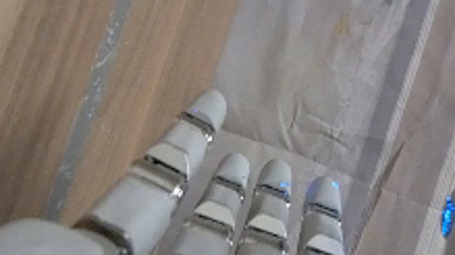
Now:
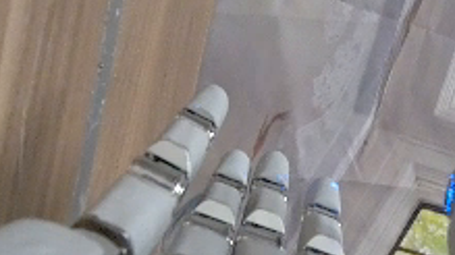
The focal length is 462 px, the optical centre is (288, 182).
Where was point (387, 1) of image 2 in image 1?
[359, 164]
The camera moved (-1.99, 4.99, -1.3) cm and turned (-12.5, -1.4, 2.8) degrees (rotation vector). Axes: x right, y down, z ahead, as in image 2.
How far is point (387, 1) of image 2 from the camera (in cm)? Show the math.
Match in image 1: (359, 164)
Lens distortion: small, but non-square pixels can throw off triangulation
Depth ≈ 48.4 cm
